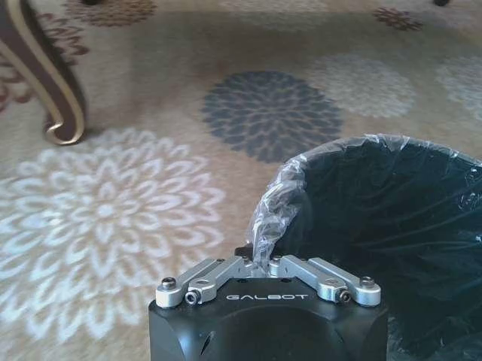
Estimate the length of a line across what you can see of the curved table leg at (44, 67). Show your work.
Physical span ≈ 7.3 cm
Edge pixels: (24, 79), (62, 58)
Span in the image = √((62 − 24)² + (79 − 58)²) = 43 px
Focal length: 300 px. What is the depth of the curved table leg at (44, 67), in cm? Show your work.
Distance = focal length × physical span / span in the image = 300 × 7.3 / 43 = 50.9 cm
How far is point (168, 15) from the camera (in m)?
1.06
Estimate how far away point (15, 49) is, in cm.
47.7
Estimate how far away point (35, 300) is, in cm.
45.7
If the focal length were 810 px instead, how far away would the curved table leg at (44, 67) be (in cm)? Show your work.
Distance = focal length × physical span / span in the image = 810 × 7.3 / 43 = 137.5 cm
